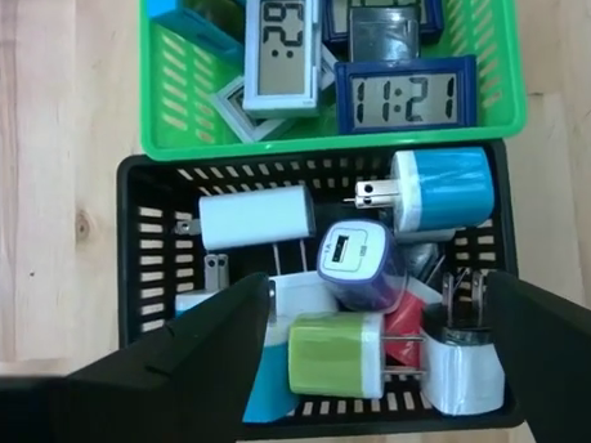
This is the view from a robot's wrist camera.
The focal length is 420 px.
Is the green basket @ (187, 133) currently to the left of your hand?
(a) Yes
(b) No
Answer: a
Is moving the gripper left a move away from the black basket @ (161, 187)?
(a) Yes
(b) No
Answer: b
